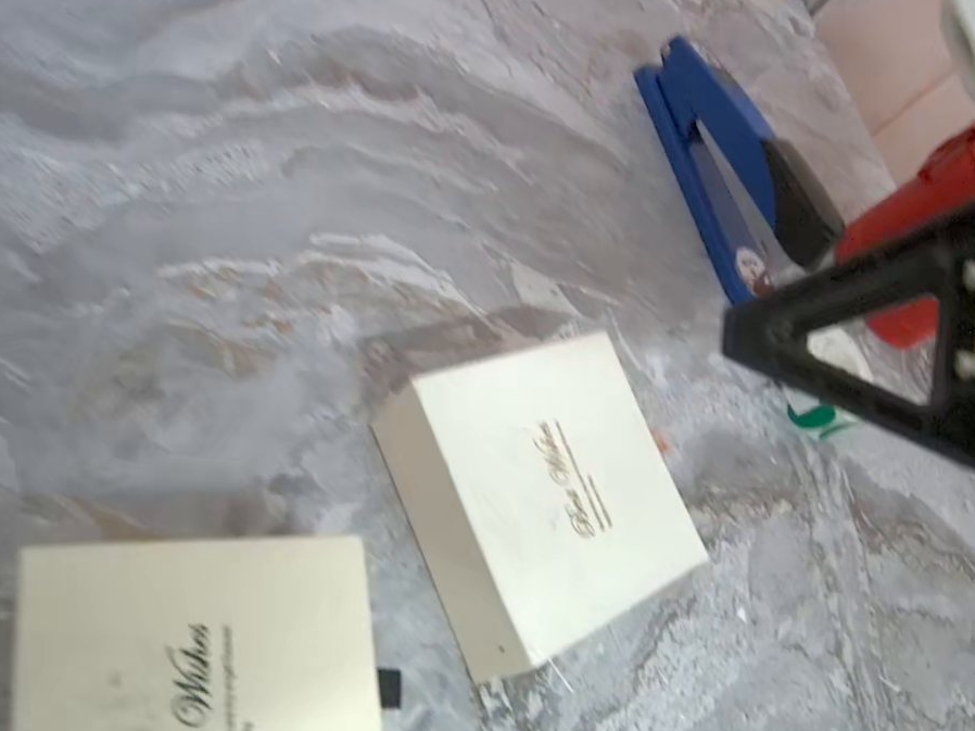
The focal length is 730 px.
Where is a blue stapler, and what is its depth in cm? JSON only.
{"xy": [759, 203], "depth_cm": 38.0}
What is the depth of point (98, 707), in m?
0.16
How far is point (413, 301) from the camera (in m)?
0.28
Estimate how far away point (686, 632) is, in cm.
30.0
